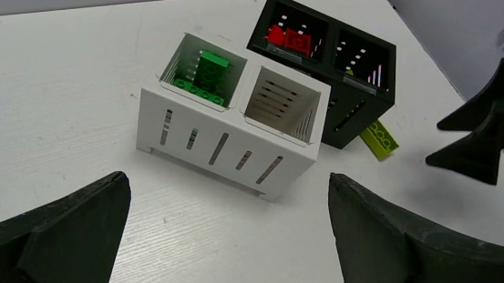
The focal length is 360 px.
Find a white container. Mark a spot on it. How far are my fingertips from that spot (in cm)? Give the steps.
Where the fingertips would meet: pixel (227, 181), depth ≈ 14.9 cm
White container: pixel (258, 139), depth ≈ 36.1 cm
Forward = object depth - fingertip depth = 36.1 - 14.9 = 21.2 cm
Right of the fingertips ≈ 2.4 cm
Down from the fingertips ≈ -1.8 cm
Straight-line distance = √(forward² + right² + down²) = √(21.2² + 2.4² + (-1.8)²) = 21.4 cm
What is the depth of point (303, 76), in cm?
41.2
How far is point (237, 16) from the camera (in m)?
0.62
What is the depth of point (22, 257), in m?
0.08
